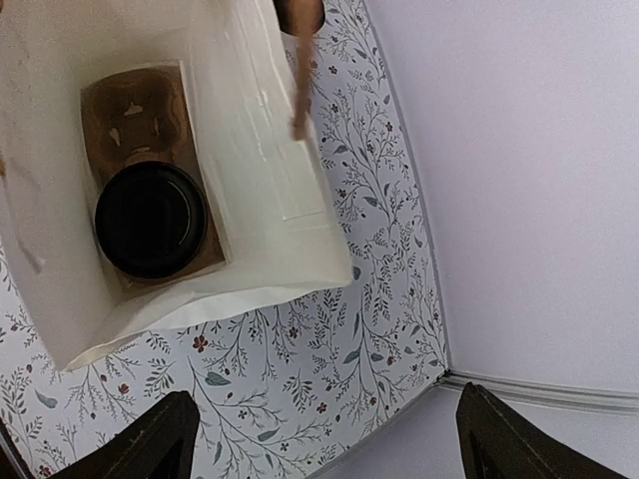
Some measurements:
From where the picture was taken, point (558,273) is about 463 millimetres away.
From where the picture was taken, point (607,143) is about 358 millimetres away.
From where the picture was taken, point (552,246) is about 464 millimetres away.
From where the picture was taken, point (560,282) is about 462 millimetres away.
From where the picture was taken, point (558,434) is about 399 millimetres away.
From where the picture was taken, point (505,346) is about 563 millimetres away.
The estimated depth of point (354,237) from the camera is 511 millimetres.
